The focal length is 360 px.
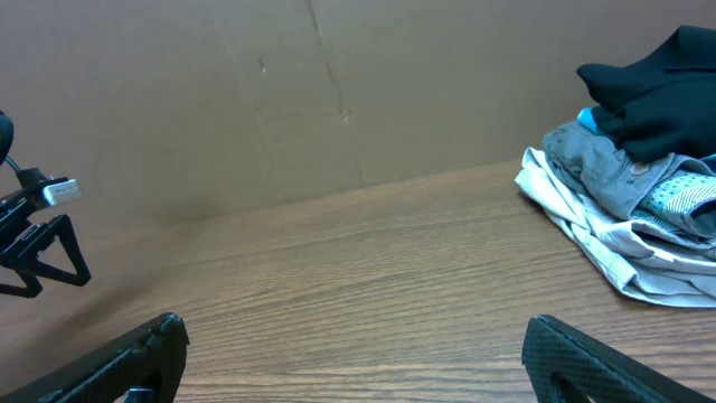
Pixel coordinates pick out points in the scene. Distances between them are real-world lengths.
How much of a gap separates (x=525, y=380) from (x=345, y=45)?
47.1 centimetres

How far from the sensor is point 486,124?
0.57 meters

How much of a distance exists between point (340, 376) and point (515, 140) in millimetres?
453

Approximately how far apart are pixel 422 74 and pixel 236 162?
353mm

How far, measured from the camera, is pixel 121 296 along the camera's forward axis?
532 millimetres

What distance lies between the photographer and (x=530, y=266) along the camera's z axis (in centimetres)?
36.3

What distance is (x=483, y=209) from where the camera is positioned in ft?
1.58

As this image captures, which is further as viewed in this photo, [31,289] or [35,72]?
[35,72]

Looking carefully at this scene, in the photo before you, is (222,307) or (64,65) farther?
(64,65)

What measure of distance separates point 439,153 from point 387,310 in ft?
1.06

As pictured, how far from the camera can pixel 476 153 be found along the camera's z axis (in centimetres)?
59.5

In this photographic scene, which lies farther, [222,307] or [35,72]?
[35,72]

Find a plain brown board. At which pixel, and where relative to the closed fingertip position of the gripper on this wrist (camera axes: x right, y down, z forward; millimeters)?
(225, 102), offset (-212, -195, 500)

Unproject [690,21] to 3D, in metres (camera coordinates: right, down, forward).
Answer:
(0.444, -0.235, 0.477)

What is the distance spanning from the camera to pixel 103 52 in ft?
1.88

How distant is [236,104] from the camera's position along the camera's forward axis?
0.60m

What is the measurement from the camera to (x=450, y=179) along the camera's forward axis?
587mm

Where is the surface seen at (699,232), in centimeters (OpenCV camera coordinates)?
(23.9, 2.2, 24.9)
